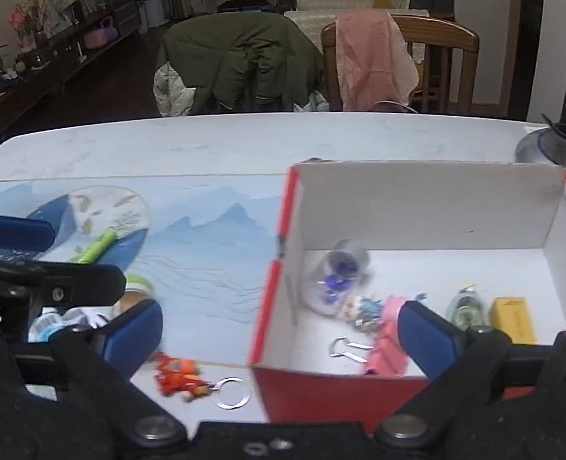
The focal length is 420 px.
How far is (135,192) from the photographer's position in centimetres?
59.2

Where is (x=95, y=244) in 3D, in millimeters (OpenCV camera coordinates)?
(-234, 19, 489)

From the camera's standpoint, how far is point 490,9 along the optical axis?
5.755 ft

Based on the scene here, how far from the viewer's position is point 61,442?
0.162 ft

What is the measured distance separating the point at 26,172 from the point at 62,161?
3.18 inches

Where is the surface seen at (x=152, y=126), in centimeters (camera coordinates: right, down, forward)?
(-24.6, -19.4, 74.9)

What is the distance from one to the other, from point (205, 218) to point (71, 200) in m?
0.243

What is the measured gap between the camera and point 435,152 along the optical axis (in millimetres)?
590

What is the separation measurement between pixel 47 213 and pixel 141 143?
8.40 inches

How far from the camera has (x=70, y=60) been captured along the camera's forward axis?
3.162m

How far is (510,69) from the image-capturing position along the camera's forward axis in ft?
6.394

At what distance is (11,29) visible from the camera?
2.625m

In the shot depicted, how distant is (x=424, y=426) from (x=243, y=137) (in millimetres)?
649

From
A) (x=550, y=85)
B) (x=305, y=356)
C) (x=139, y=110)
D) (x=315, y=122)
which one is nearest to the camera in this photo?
(x=305, y=356)

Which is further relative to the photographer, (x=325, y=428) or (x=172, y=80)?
(x=172, y=80)

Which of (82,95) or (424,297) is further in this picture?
(82,95)

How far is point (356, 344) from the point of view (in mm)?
367

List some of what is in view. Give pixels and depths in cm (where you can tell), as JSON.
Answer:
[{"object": "clear jar", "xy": [339, 275]}, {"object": "orange toy keychain", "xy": [178, 379], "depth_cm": 34.9}, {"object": "red box", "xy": [409, 393]}, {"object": "green marker", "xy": [96, 245], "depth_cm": 48.8}]
